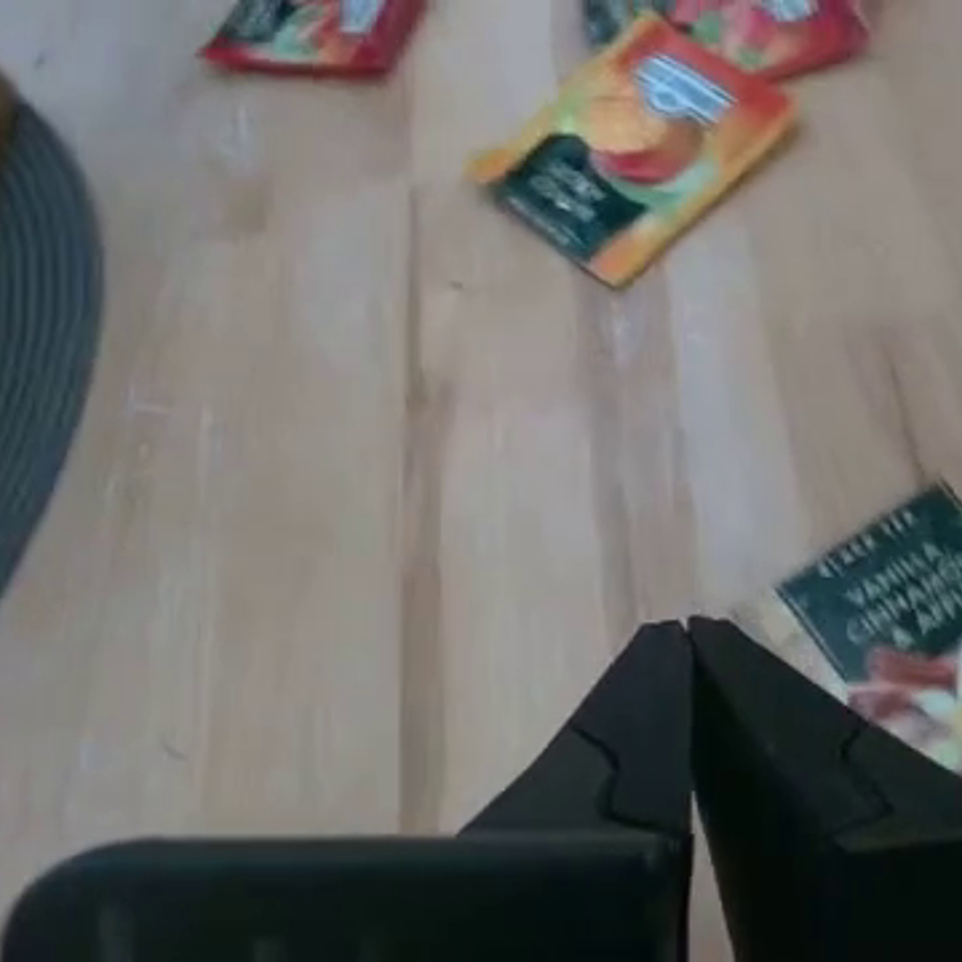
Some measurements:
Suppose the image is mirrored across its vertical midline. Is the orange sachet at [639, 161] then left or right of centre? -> left
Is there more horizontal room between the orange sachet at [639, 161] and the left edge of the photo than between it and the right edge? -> yes
